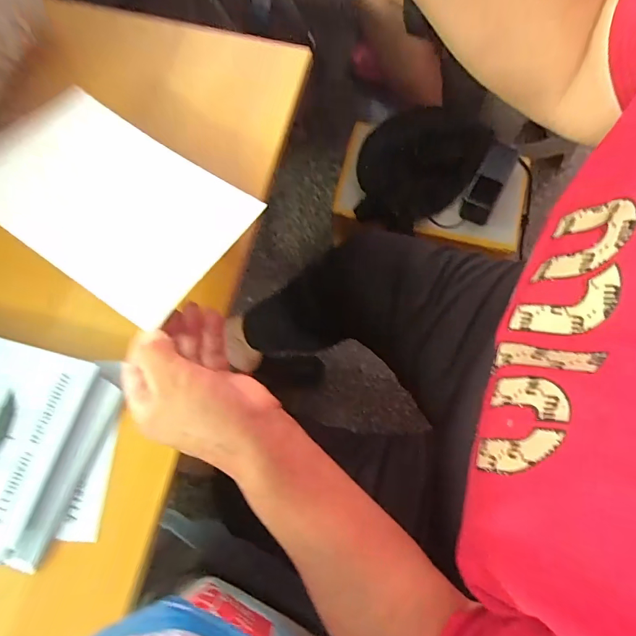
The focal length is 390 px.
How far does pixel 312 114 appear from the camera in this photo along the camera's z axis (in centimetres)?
120.7

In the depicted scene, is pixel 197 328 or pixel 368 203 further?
pixel 368 203

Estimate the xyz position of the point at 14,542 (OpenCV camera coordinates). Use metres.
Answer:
(-0.184, 0.138, 0.243)

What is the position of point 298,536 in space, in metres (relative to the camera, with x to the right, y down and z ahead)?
(-0.011, 0.122, 0.210)

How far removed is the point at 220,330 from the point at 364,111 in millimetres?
1118

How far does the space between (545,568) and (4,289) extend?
382 mm

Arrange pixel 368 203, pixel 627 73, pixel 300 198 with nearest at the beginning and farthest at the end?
pixel 627 73, pixel 368 203, pixel 300 198

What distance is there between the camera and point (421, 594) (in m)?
0.200

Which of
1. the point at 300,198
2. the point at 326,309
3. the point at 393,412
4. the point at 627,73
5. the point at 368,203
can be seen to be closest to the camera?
the point at 627,73

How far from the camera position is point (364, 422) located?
0.809m

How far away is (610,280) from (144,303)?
26.6 centimetres

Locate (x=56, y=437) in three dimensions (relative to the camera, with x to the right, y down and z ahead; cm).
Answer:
(-17.0, 8.0, 26.5)

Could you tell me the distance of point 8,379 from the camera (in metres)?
0.278

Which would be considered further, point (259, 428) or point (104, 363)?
point (104, 363)

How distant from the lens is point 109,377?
29.0cm

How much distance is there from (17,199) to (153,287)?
11.8 cm

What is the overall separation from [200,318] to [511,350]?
199 millimetres

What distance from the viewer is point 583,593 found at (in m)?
0.113

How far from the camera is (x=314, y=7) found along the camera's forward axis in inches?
39.61

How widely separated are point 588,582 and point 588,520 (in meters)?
0.019

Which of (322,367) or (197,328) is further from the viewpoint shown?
(322,367)

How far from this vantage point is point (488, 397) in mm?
209

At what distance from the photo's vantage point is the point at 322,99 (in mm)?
1183
